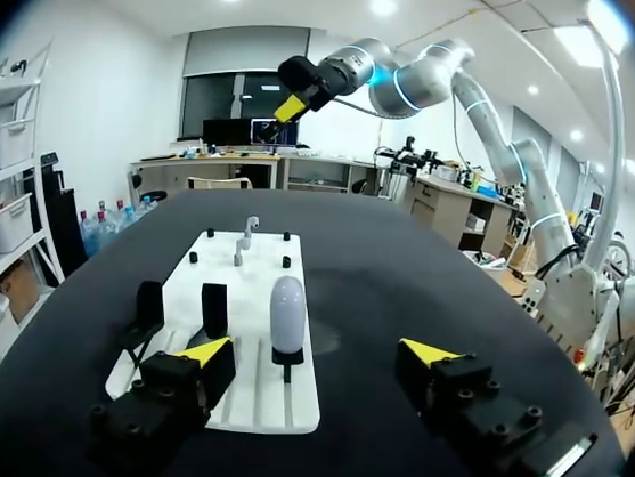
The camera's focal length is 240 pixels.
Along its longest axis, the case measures 0.058 meters.
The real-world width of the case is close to 0.022 meters.
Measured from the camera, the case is 0.145 meters away.
